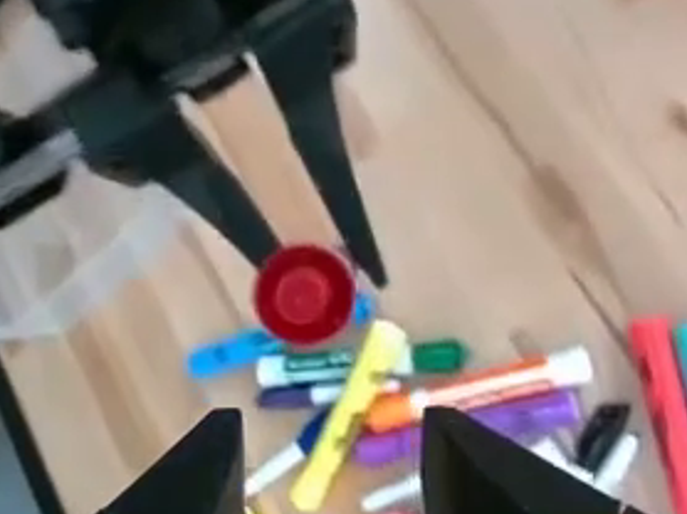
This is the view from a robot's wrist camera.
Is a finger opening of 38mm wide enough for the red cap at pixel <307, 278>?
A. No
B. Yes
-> B
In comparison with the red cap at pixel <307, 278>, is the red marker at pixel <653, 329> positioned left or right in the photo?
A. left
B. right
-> B
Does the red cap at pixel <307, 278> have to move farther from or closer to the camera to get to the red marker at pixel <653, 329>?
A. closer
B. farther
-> B
